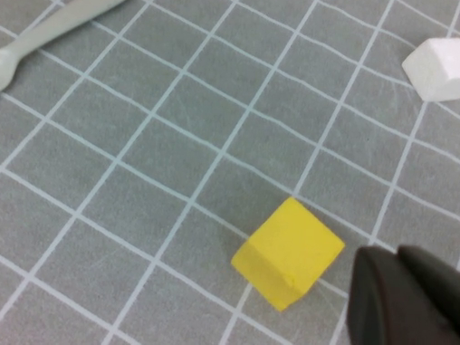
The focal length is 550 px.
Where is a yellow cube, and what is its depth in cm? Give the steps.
Position in the image: (286, 253)
Edges: (255, 287), (320, 222)
Size in the image = sqrt((320 - 255)^2 + (287 - 222)^2) = 92 px
True size: about 4.5 cm
Distance = focal length * true size / size in the image = 550 * 4.5 / 92 = 26.9 cm
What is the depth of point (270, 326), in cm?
26.2
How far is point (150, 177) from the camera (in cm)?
29.2
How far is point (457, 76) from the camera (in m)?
0.328
